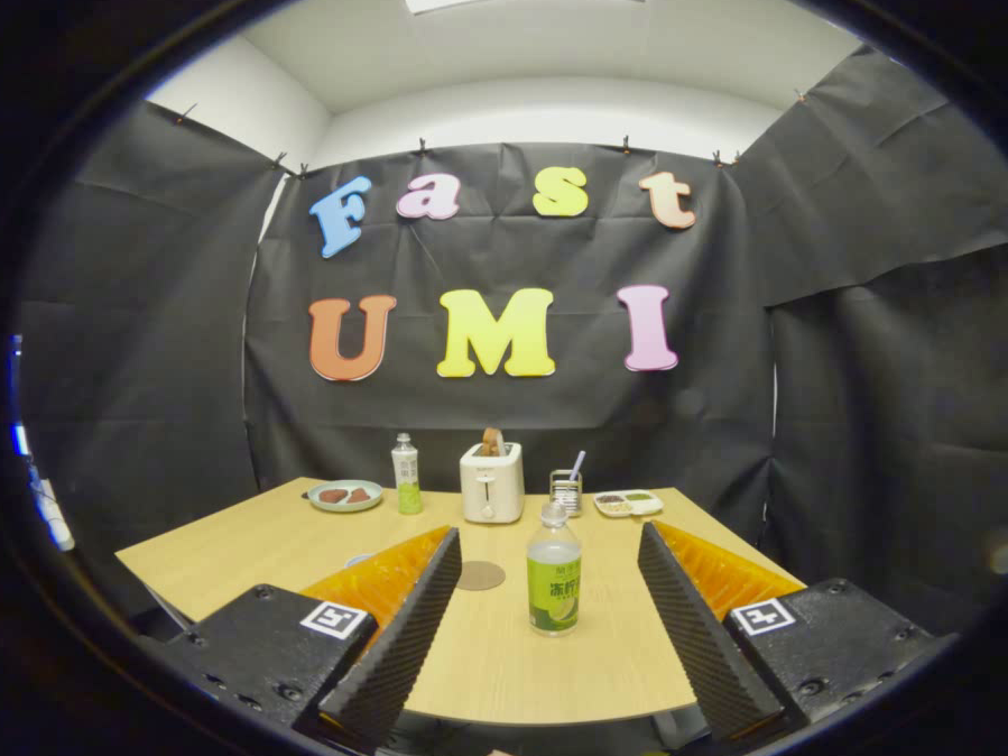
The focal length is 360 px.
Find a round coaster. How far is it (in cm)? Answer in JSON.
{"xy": [483, 575], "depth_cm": 50.7}
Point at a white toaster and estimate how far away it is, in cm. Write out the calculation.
Pixel: (493, 494)
Edge pixels: (461, 485), (522, 481)
Size in the image = √((522 − 461)² + (485 − 481)²) = 61 px
True size ≈ 13.1 cm
Distance from the camera = focal length × true size / size in the image = 360 × 13.1 / 61 = 77.3 cm
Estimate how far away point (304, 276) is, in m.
1.017
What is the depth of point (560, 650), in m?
0.315
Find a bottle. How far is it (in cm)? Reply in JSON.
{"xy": [554, 547], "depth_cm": 33.8}
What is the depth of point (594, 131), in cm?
110.7
